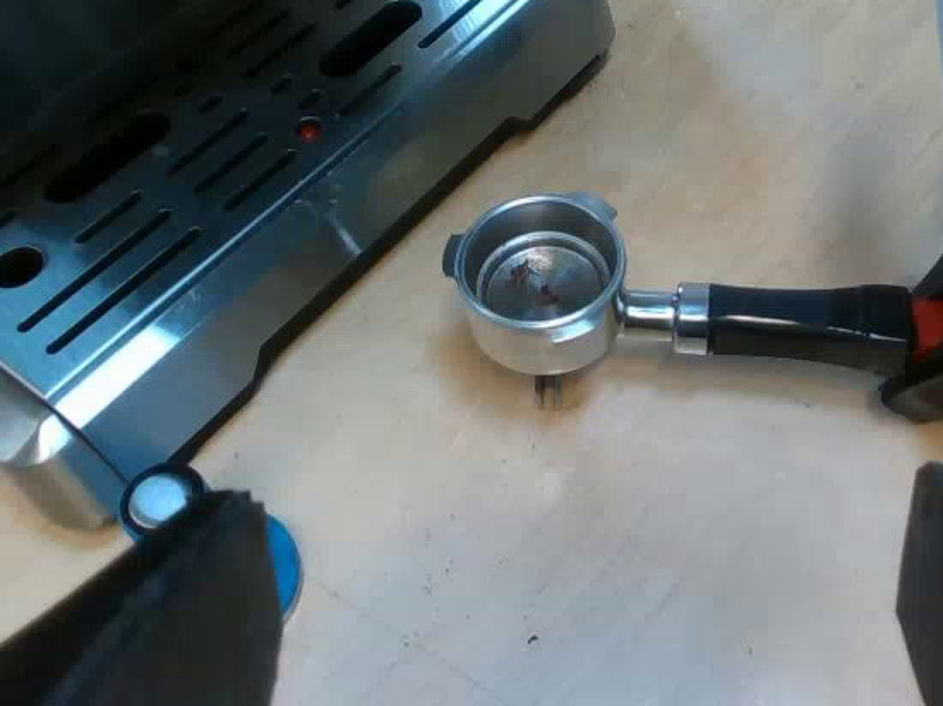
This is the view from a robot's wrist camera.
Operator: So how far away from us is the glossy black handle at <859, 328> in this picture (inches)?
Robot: Depth: 14.2 inches.
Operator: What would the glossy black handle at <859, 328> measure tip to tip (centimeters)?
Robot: close to 6.9 centimeters
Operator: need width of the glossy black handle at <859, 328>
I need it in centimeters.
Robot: I'd estimate 2.4 centimeters.
